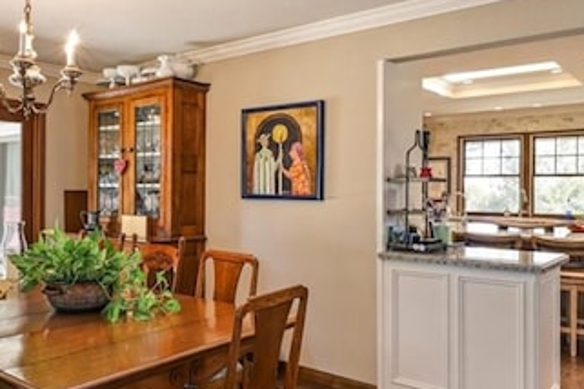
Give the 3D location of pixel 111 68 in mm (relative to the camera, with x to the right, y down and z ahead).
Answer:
(-1662, -1166, 4879)

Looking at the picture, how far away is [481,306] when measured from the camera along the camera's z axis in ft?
11.5

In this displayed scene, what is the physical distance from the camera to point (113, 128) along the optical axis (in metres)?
4.68

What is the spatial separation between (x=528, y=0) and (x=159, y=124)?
103 inches

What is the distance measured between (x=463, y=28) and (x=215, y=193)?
2166mm

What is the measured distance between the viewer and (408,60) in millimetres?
3930

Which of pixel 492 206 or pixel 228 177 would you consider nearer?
pixel 228 177

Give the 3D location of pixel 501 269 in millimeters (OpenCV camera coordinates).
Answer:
(1125, 416, 3419)

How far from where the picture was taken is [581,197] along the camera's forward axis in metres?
8.11

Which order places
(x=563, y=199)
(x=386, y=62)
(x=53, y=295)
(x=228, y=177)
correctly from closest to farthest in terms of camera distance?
(x=53, y=295) → (x=386, y=62) → (x=228, y=177) → (x=563, y=199)

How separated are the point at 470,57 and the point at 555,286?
2.45 metres

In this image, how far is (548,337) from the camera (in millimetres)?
3605

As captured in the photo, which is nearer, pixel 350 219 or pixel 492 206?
pixel 350 219

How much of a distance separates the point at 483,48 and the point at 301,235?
5.56 feet

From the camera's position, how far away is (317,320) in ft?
13.6

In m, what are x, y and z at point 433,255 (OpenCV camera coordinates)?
(0.83, 0.37, 3.67)

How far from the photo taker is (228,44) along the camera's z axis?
437 centimetres

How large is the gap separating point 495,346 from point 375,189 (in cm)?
114

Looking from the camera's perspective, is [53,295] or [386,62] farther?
[386,62]

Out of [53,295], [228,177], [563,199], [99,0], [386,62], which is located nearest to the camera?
[53,295]

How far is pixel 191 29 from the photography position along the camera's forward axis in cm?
397

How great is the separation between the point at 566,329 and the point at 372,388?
2.08 meters

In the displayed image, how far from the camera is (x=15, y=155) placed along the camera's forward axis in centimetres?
462
